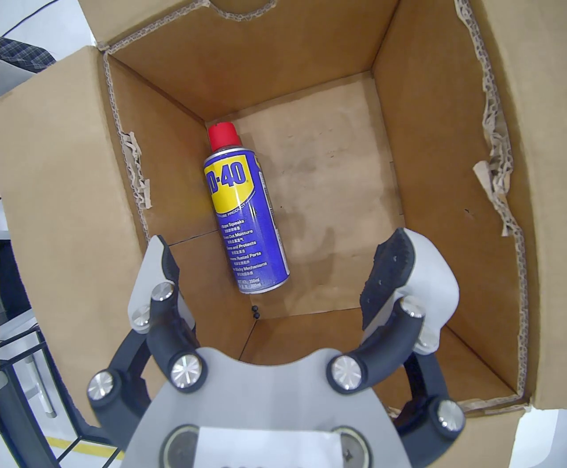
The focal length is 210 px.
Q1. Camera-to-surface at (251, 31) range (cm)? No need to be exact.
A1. 15 centimetres

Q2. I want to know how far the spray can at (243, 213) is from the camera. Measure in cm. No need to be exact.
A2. 22 centimetres

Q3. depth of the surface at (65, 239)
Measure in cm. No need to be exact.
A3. 15 centimetres

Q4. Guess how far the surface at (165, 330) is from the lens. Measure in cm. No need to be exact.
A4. 7 centimetres

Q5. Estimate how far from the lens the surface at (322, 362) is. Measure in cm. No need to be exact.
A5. 6 centimetres

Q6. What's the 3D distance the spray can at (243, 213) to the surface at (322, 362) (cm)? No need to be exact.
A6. 18 centimetres

